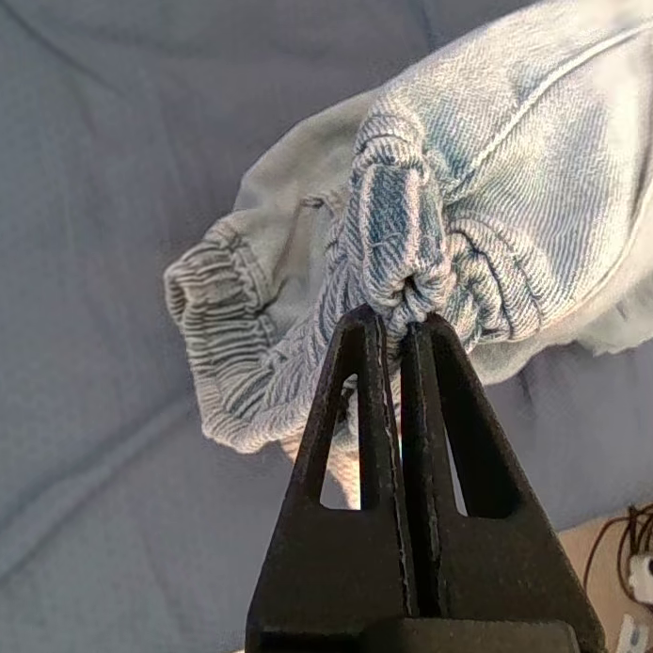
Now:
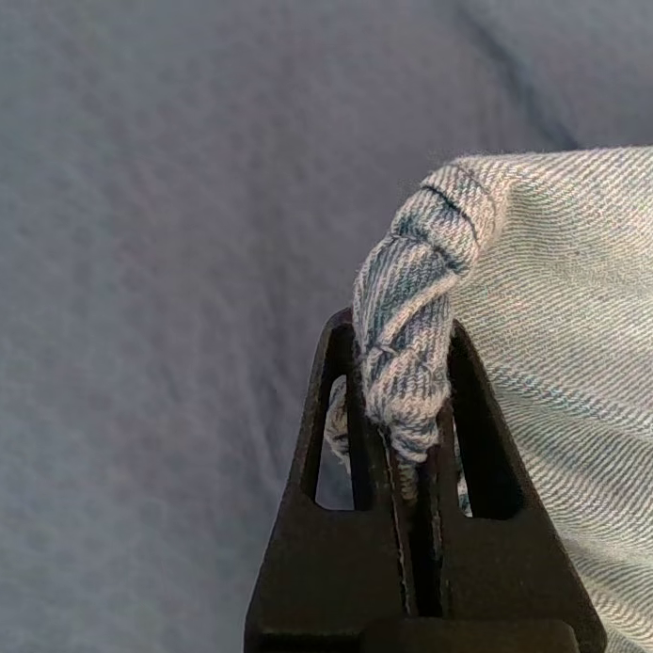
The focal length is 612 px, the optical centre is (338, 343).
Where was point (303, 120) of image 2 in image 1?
out of view
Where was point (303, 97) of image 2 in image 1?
out of view
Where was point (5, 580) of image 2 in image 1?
out of view
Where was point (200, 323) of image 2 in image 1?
out of view
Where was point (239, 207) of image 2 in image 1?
out of view
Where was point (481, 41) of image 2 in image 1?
out of view
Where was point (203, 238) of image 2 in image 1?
out of view
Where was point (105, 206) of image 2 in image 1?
out of view
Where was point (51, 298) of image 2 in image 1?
out of view
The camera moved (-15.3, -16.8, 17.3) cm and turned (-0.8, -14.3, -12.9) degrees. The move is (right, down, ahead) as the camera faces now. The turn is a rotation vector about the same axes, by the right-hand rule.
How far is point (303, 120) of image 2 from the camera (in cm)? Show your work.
In image 1: out of view, so can't triangulate
Estimated depth ≈ 16.3 cm
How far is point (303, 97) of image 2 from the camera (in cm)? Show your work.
In image 1: out of view, so can't triangulate
Estimated depth ≈ 16.4 cm
